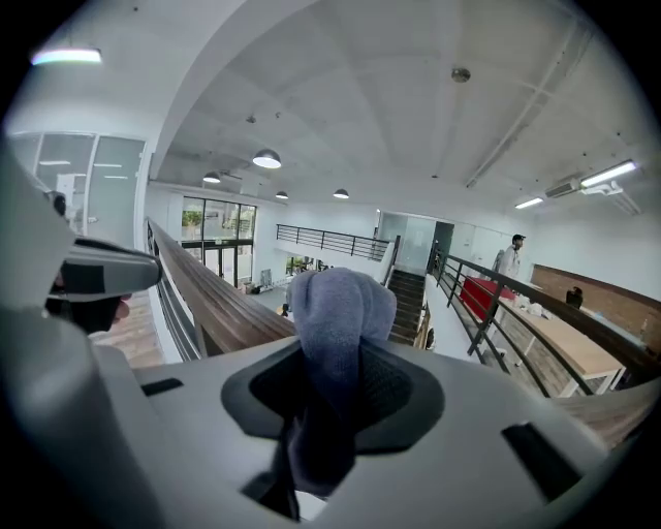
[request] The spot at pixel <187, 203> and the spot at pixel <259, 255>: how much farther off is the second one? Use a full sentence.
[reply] The depth of the spot at pixel <259, 255> minus the depth of the spot at pixel <187, 203> comes out to 3.39 m.
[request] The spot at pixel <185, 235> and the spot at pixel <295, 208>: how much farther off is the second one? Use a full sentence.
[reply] The depth of the spot at pixel <295, 208> minus the depth of the spot at pixel <185, 235> comes out to 2.75 m.
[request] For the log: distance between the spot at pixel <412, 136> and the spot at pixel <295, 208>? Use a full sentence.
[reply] The actual distance between the spot at pixel <412, 136> and the spot at pixel <295, 208> is close to 6.76 m.
